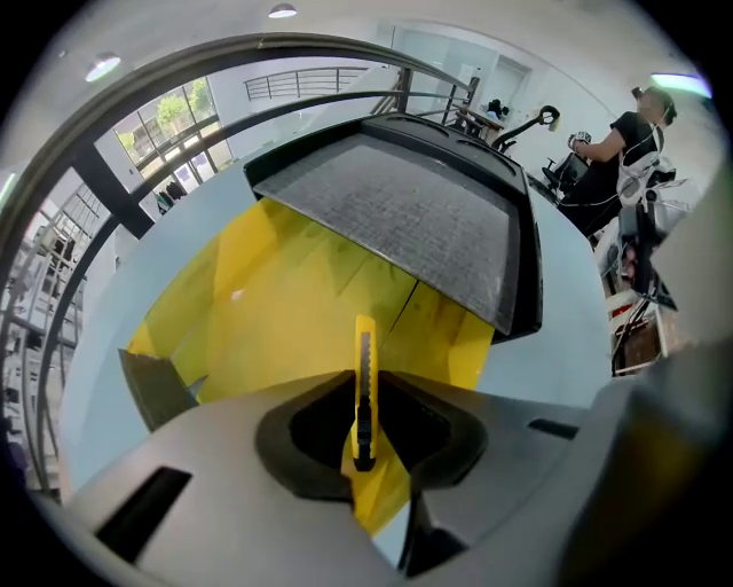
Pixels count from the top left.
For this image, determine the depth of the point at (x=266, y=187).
11.3 cm.
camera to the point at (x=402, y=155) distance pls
12.9 cm.
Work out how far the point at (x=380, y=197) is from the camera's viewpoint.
11.3 cm.
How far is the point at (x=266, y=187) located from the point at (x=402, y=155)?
11.8 cm.
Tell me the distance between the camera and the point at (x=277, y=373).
12.6 cm.
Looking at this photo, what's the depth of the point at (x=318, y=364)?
12.8 cm.
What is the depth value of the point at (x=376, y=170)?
11.7 cm.
